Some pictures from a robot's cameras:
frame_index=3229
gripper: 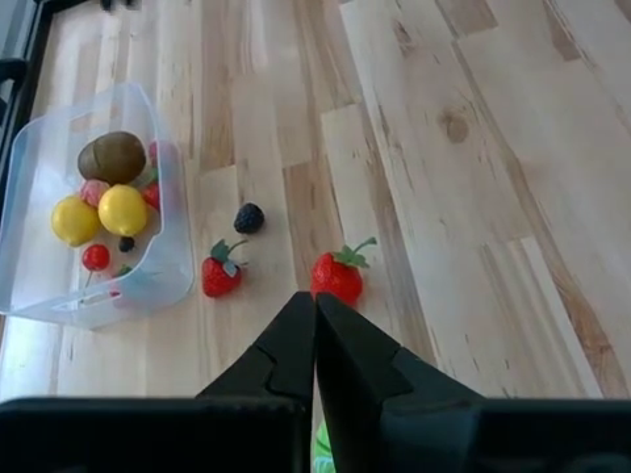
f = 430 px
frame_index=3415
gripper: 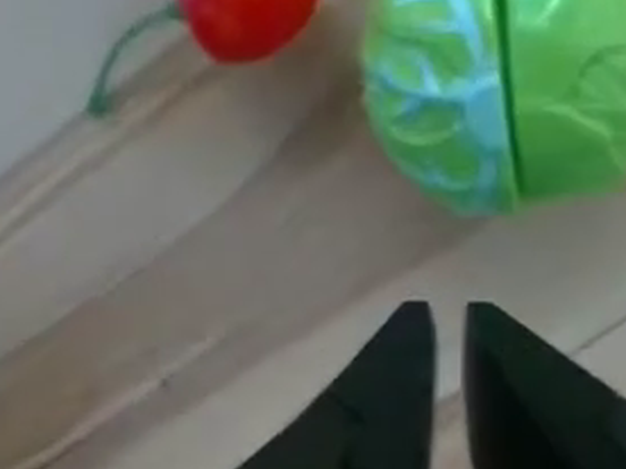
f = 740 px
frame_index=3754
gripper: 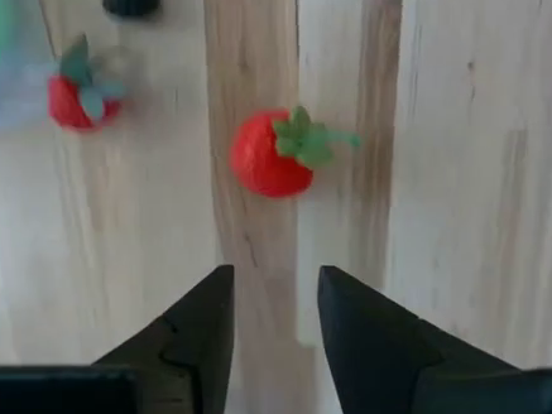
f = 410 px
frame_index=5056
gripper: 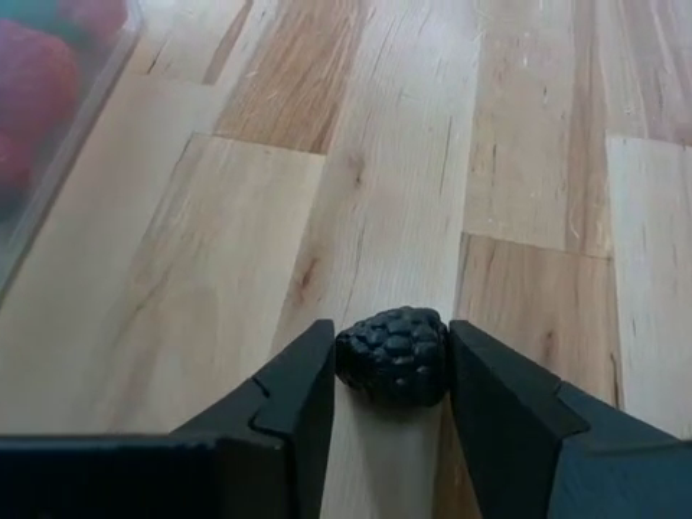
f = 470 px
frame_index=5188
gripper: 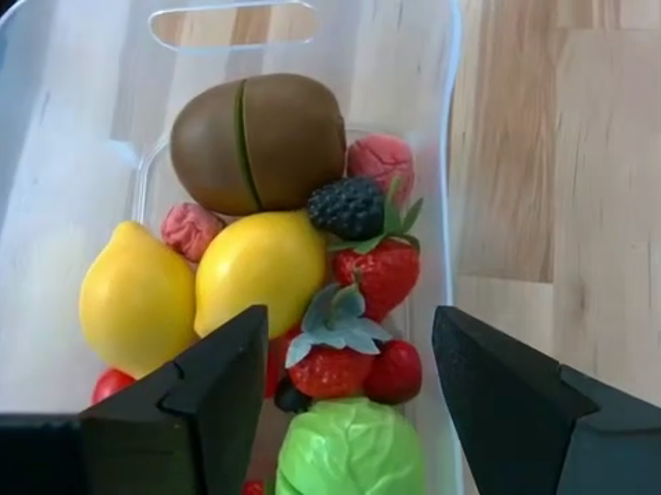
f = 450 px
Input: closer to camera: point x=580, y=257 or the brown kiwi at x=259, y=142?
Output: brown kiwi at x=259, y=142
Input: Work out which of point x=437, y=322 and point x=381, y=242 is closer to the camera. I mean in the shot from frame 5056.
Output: point x=437, y=322
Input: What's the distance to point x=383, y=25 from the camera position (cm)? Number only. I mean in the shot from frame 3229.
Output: 43.6
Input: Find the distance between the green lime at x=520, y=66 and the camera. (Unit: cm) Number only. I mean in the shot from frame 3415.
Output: 10.6
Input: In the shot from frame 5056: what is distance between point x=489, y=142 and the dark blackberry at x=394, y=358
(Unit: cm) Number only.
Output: 8.5
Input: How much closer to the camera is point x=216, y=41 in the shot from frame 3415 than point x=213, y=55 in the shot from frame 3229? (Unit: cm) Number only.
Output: 35.2
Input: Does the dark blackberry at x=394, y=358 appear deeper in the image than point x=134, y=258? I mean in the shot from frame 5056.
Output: No
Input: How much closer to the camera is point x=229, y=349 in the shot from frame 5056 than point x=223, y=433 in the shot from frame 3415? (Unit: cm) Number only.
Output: 6.4
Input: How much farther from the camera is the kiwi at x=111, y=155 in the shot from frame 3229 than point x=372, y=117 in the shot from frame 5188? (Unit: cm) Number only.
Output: 17.6
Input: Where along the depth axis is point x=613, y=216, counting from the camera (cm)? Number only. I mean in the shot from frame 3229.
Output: 30.6
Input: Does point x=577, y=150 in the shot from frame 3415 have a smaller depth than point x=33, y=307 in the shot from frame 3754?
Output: Yes
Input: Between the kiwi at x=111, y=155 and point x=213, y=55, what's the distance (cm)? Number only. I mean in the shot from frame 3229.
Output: 18.2
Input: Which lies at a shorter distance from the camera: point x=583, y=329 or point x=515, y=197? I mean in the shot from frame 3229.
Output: point x=583, y=329
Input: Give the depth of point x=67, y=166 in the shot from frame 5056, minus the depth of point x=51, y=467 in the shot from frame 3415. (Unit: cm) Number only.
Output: -4.6
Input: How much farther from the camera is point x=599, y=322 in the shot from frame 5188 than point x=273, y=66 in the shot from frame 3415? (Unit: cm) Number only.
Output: 2.8
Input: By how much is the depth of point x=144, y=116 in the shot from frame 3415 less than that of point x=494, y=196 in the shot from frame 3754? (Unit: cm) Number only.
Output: 4.3
